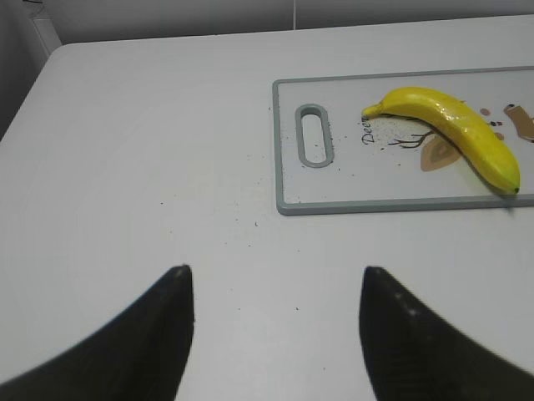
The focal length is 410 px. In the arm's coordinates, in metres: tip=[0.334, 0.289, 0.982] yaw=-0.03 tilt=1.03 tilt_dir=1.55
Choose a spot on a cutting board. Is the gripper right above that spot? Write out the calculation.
Cutting board: pixel (288, 179)
Going straight down, the gripper lands: below the picture
Gap right in the picture ≈ 0.014 m
Gap up in the picture ≈ 0.235 m
Picture right, in the arm's axes = (cos(yaw), sin(yaw)) = (cos(-0.03), sin(-0.03)) = (1.000, -0.030)
Picture up, in the arm's axes = (-sin(yaw), cos(yaw)) = (0.030, 1.000)
Move = gap right × picture right + gap up × picture up = 0.014 × (1.000, -0.030) + 0.235 × (0.030, 1.000) = (0.021, 0.235) m
Goal = tip + move = (0.334, 0.289) + (0.021, 0.235) = (0.355, 0.524) m
Distance to move = √(0.021² + 0.235²) = 0.236 m
Lined up (within 0.02 m)? 0.236 ≥ 0.02, so no
